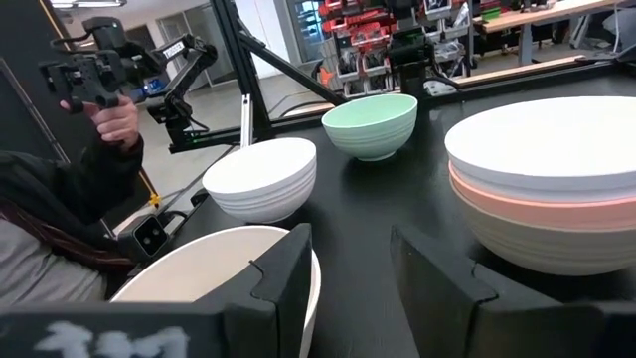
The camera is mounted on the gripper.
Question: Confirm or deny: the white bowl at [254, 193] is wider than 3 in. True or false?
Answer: True.

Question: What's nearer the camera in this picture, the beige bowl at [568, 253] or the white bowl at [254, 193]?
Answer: The beige bowl.

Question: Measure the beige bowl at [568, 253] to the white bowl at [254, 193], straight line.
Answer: About 11.0 in.

